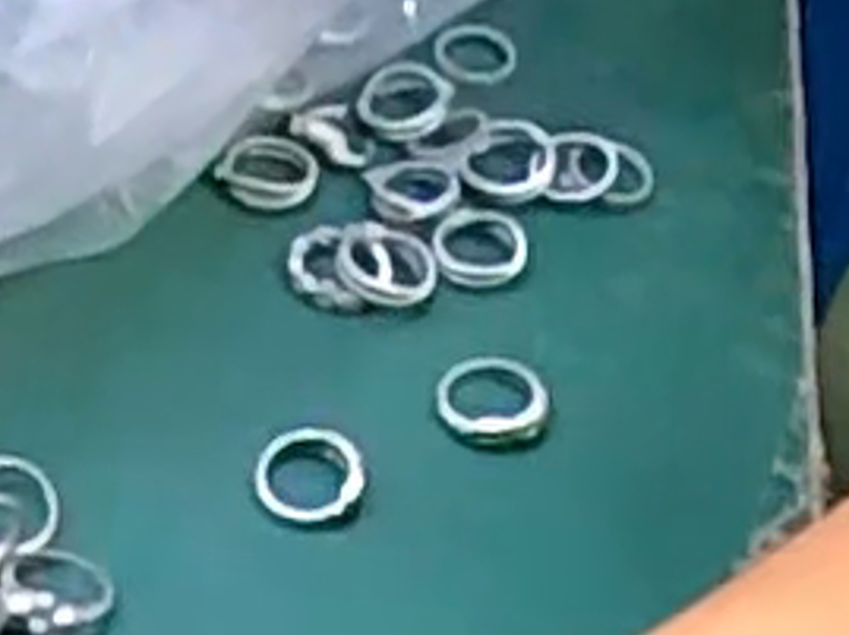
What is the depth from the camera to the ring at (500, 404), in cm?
42.4
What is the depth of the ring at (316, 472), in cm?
41.1
